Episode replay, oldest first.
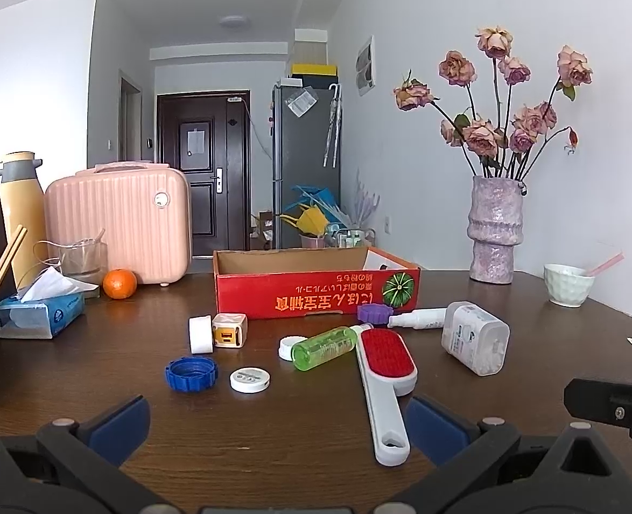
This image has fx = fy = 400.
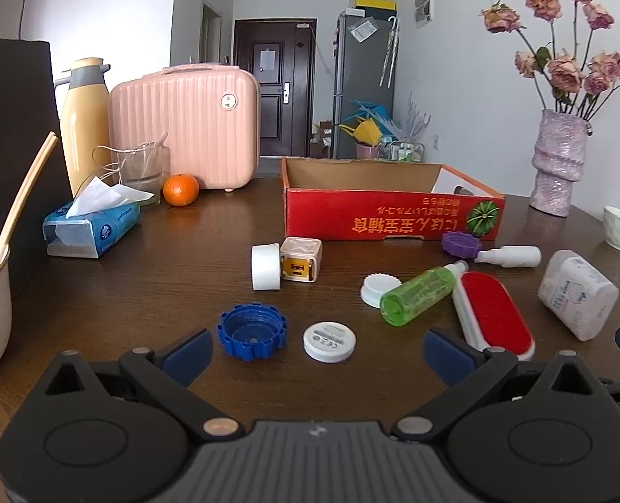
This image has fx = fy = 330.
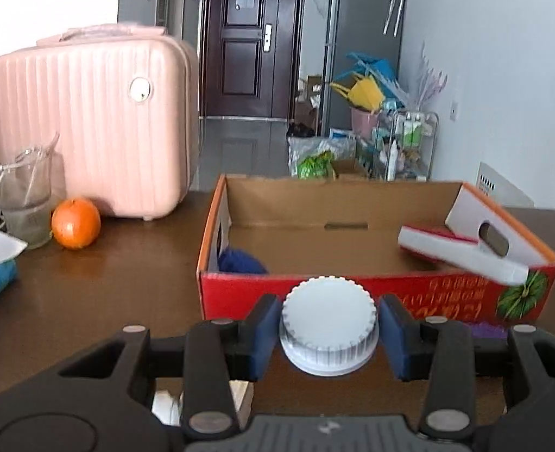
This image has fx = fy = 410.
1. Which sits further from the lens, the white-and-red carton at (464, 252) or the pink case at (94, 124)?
the pink case
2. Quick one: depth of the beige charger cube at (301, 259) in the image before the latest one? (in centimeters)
33.2 centimeters
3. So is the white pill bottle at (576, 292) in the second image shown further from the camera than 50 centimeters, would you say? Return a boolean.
false
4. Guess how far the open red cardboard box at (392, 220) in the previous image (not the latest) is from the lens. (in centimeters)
42.8 centimeters
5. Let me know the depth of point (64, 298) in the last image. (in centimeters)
36.9 centimeters
